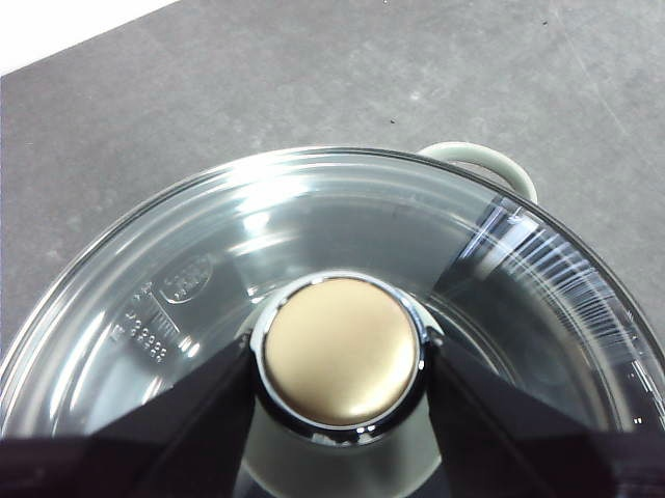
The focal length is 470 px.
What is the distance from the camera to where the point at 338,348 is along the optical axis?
116mm

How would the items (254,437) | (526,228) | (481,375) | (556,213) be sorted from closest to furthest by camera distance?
(481,375) < (254,437) < (526,228) < (556,213)

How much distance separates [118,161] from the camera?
40.0cm

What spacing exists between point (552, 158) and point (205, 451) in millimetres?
384

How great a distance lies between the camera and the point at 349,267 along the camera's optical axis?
0.220 metres

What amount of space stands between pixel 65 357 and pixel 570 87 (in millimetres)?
456

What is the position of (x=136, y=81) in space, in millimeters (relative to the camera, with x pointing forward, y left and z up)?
(451, 194, 160)

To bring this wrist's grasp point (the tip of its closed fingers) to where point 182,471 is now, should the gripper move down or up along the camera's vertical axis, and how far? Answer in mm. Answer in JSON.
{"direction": "down", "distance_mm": 18}

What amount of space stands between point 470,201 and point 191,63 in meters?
0.365

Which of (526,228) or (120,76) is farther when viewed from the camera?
(120,76)

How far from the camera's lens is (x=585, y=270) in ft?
0.606

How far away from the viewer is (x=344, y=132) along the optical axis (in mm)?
416

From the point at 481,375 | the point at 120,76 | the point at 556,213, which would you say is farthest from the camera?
the point at 120,76

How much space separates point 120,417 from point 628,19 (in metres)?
0.600

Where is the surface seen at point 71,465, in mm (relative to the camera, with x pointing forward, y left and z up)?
(64, 37, -29)

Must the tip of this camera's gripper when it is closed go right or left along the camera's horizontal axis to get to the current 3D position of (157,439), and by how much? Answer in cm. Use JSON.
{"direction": "left", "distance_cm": 3.3}

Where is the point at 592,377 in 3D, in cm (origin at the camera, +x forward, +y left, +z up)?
(18.1, -9.6, -4.9)

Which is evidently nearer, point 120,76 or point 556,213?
point 556,213

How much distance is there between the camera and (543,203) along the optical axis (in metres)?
0.375

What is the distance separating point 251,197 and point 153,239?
0.044m

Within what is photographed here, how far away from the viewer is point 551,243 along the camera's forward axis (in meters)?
0.193

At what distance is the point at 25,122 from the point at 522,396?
49.0 centimetres

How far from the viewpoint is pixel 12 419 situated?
0.549 feet

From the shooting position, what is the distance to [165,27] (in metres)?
0.494

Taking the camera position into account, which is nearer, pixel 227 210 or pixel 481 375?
pixel 481 375

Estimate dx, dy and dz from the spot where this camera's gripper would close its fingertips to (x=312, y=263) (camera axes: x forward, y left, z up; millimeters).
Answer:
(83, 13, 21)

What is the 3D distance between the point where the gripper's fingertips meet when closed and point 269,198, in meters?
0.093
